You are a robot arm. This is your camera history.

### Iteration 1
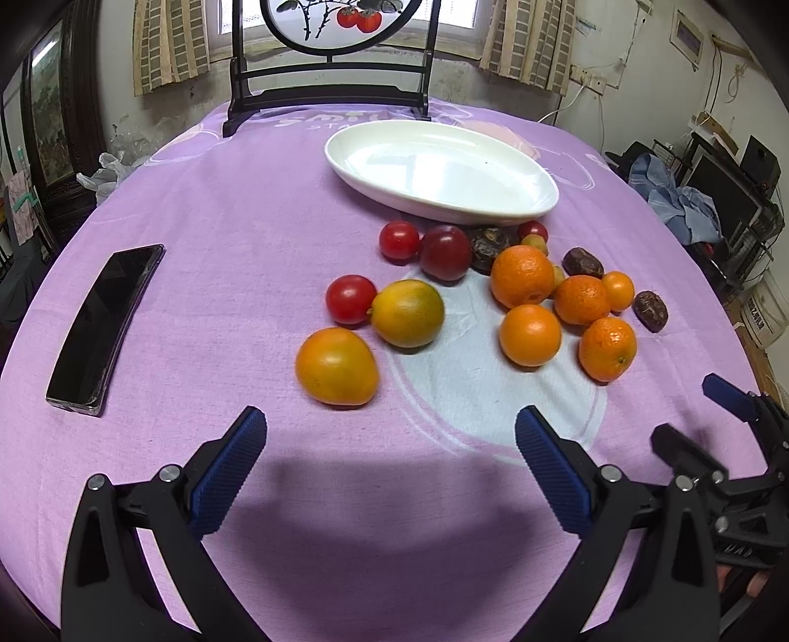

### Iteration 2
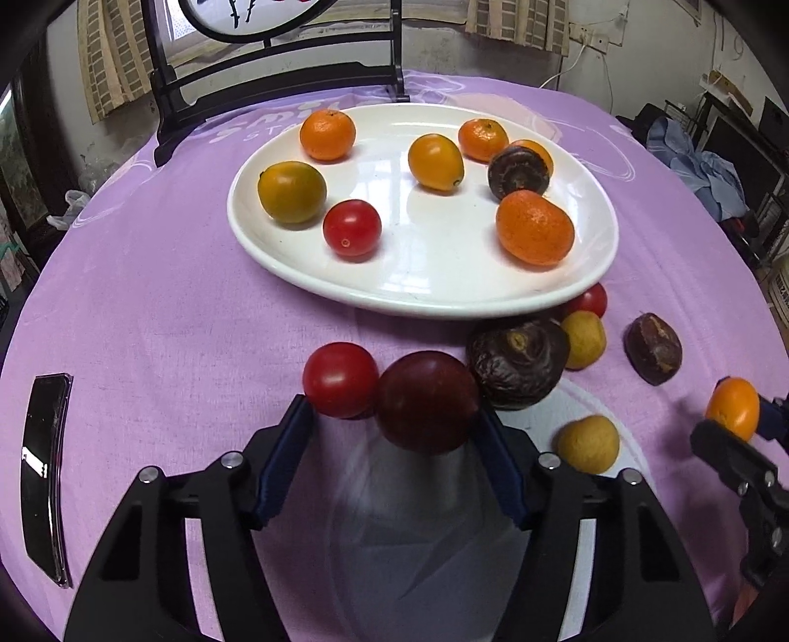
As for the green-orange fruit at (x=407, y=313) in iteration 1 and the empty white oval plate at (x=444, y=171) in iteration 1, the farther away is the empty white oval plate.
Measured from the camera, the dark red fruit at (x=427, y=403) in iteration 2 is 91 mm away.
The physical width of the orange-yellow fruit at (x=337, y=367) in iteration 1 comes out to 39 mm.
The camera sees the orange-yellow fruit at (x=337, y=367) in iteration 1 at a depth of 133 mm.
